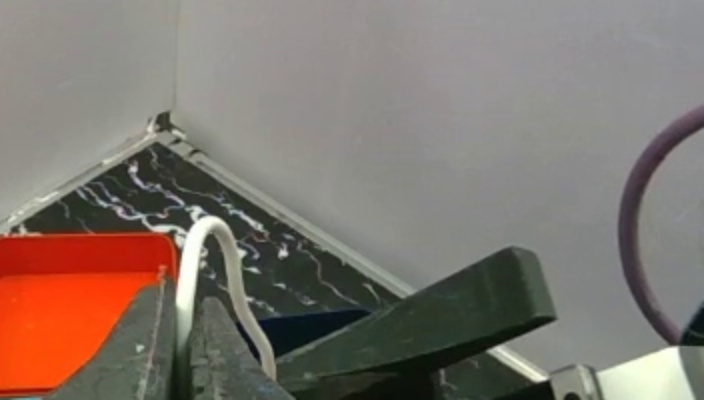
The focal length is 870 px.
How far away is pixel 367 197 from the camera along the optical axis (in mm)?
940

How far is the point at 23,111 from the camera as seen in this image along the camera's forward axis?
858 millimetres

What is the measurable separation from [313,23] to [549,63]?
0.797 feet

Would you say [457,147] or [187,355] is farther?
[457,147]

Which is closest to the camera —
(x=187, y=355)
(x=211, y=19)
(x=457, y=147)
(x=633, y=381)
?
(x=187, y=355)

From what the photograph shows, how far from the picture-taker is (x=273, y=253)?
925mm

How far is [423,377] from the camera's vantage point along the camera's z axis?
0.270 m

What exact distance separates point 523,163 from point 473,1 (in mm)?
152

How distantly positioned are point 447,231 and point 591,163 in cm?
17.7

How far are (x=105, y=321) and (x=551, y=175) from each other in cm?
43.1

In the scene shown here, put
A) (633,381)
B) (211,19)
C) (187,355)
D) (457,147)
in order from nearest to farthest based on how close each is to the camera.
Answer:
1. (187,355)
2. (633,381)
3. (457,147)
4. (211,19)

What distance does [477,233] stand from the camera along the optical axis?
878mm

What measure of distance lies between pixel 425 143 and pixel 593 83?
18.2 centimetres

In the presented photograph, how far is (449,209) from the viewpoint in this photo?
88.3 centimetres

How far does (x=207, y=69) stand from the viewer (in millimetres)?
1000

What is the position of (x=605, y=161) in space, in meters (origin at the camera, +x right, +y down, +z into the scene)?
(0.203, -0.032, 0.758)

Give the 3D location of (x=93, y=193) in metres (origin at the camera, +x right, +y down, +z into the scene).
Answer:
(-0.292, -0.008, 0.945)

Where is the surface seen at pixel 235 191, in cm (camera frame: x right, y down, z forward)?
(-13.7, -1.1, 99.9)

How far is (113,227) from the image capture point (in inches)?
35.84

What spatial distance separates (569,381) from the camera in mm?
248

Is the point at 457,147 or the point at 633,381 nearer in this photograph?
the point at 633,381

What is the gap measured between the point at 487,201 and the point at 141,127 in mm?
433
